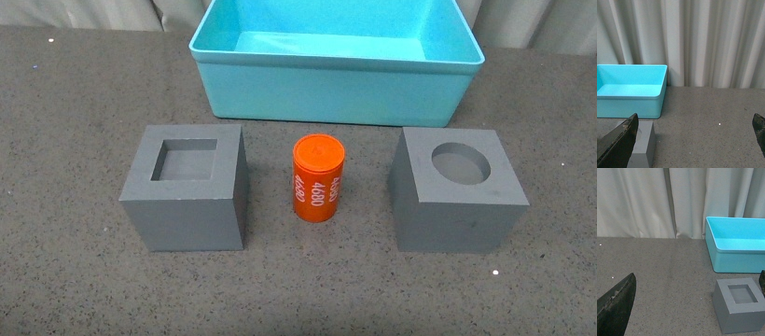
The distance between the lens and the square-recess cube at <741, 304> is 0.297 meters.
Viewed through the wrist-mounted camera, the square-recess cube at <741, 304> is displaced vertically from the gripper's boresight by 0.178 meters down.
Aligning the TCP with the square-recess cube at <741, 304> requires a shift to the right.
